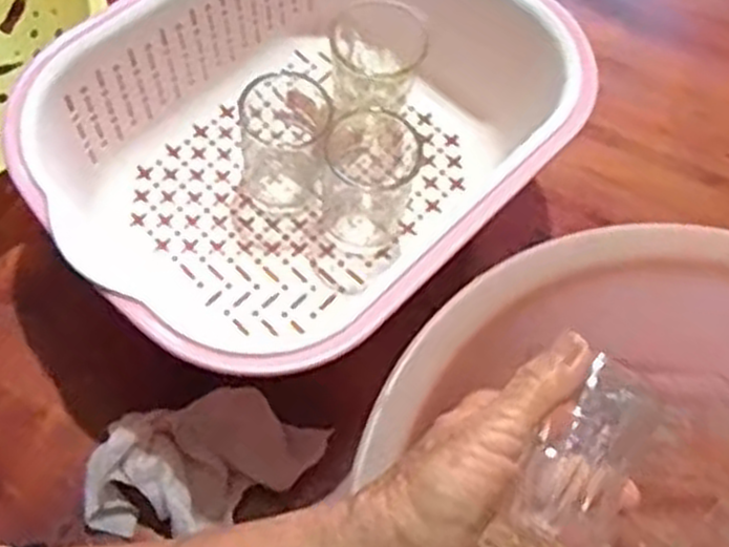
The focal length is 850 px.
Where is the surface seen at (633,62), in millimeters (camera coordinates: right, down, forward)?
(196, -158, 629)

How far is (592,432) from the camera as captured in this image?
1.558 feet

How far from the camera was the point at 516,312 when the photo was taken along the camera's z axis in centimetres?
42.6

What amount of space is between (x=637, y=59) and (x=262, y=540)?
18.22 inches

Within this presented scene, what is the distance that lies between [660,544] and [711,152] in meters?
0.267

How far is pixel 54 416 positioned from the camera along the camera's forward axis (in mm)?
482

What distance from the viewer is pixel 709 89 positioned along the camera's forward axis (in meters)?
0.622

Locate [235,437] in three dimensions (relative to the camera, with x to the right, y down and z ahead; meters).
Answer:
(-0.071, 0.084, 0.467)

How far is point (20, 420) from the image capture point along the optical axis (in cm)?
47.7

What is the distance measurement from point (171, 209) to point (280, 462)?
0.165m

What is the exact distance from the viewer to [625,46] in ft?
2.081

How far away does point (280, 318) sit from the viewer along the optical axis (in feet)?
1.642

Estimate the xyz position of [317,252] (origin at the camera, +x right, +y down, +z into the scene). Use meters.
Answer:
(-0.030, -0.015, 0.521)

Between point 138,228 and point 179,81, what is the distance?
0.098 metres

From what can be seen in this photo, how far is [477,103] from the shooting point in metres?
0.552

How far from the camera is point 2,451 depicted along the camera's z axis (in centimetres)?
47.1
